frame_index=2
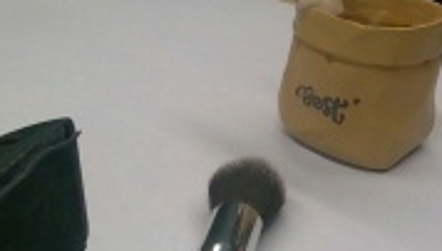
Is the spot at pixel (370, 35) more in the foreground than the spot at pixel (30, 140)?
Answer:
No.
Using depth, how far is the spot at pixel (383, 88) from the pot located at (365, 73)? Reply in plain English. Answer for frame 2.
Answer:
They're about 1.1 centimeters apart.
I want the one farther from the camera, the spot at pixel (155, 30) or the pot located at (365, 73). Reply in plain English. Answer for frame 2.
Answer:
Farther: the spot at pixel (155, 30)
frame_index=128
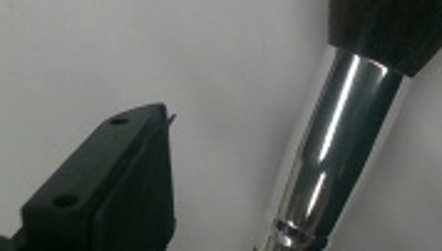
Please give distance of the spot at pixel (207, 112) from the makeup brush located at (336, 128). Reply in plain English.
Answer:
Best guess: 3.7 centimeters.
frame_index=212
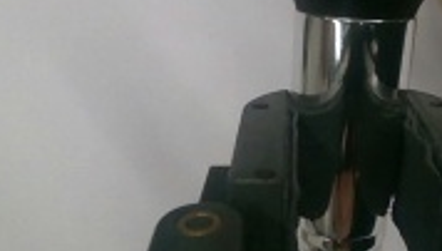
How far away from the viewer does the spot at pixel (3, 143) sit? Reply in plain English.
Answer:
Maybe 22.1 centimeters.
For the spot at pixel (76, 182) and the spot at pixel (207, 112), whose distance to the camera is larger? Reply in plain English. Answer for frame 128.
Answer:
The spot at pixel (207, 112) lies farther out.
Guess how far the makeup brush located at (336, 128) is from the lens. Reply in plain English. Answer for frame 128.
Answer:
Maybe 11.7 centimeters.
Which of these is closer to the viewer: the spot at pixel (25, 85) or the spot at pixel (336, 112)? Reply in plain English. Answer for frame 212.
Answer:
Should be the spot at pixel (336, 112).
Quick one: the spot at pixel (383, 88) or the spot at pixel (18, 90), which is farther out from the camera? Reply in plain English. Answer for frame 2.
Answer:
the spot at pixel (18, 90)
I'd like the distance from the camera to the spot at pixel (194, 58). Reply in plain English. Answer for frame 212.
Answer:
The spot at pixel (194, 58) sits about 21.9 centimeters away.
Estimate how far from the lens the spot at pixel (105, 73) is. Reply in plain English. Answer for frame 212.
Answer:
Depth: 22.2 centimeters.
